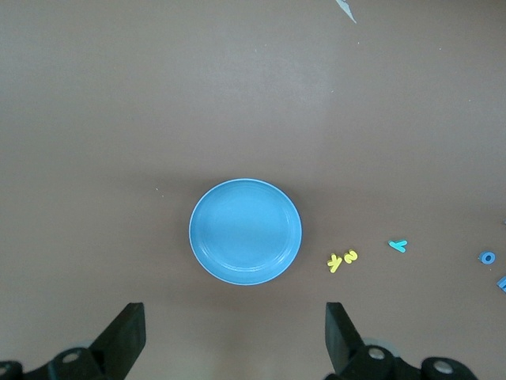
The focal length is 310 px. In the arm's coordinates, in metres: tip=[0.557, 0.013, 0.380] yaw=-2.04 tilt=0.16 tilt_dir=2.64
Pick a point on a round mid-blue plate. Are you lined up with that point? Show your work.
Round mid-blue plate: pixel (245, 222)
Going straight down, the gripper lands at: (250, 173)
Error right in the picture ≈ -0.010 m
Error up in the picture ≈ -0.086 m
Picture right, in the arm's axes = (cos(yaw), sin(yaw)) = (cos(-2.04), sin(-2.04)) = (-0.452, -0.892)
Picture up, in the arm's axes = (-sin(yaw), cos(yaw)) = (0.892, -0.452)
Move = error right × picture right + error up × picture up = -0.010 × (-0.452, -0.892) + (-0.086) × (0.892, -0.452) = (-0.072, 0.048) m
New position = tip + move = (0.557, 0.013) + (-0.072, 0.048) = (0.485, 0.061) m
Length of the move = √((-0.072)² + 0.048²) = 0.087 m
Lined up (within 0.02 m)? 0.087 ≥ 0.02, so no
